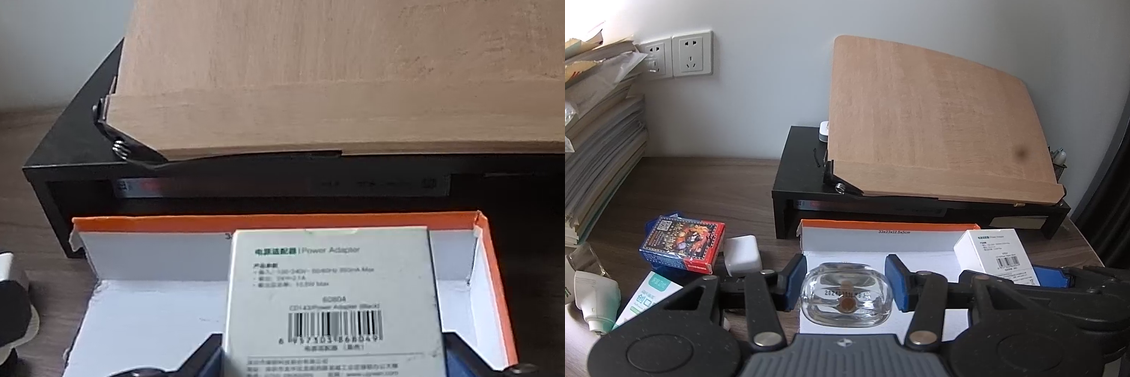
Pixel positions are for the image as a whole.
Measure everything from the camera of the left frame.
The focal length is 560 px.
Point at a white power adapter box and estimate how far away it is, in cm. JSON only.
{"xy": [334, 346], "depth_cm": 12.7}
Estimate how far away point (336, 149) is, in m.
0.261
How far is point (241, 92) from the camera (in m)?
0.270
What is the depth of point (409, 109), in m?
0.260
